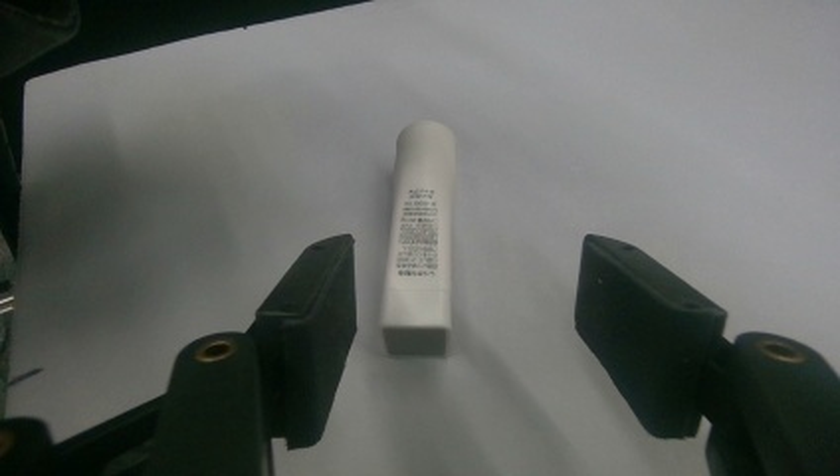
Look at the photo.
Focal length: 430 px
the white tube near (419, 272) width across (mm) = 19
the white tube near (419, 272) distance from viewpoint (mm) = 127
